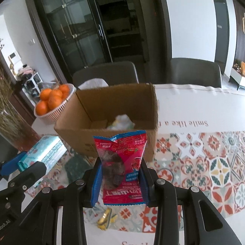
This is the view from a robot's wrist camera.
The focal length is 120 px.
(1) Between the table near 211,116 and the dark green cloth near 76,165, which is further from where the shot was taken?
Solution: The table lies farther out.
(2) Taking the red snack packet near 121,162 as the reference, how far behind it is the open cardboard box near 115,111 in depth? Report lengths in cm.
Solution: Close to 27.0 centimetres.
(3) How far does the camera sit from the spot at pixel 36,60? Report lengths in cm.
Solution: Estimated at 118.6 centimetres.
(4) So how far away from us is the spot at pixel 135,59 in this picture? Report lengths in cm.
Solution: Roughly 247.2 centimetres.
(5) nearer the camera? the spot at pixel 120,198 or the spot at pixel 82,33
Solution: The spot at pixel 120,198.
(6) I'd like the distance from the camera to the spot at pixel 205,95. Report lengths in cm.
Solution: 44.3 centimetres, roughly.
(7) Depth estimate for the spot at pixel 129,30, please. Report lengths in cm.
Solution: I'd say 230.1 centimetres.
